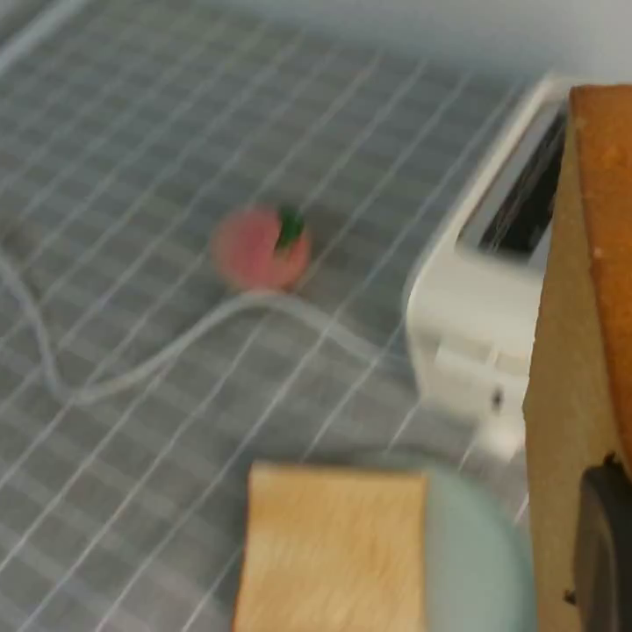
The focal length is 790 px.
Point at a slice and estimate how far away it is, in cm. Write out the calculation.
Pixel: (331, 580)
Opposite edges: (244, 547), (423, 548)
Apparent size = sqrt((423 - 244)^2 + (548 - 547)^2) = 179 px
True size: about 10.9 cm
Distance = focal length * true size / apparent size = 790 * 10.9 / 179 = 48.1 cm
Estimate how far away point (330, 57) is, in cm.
81.8
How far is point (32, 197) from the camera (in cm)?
79.2
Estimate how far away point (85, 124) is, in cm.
83.8
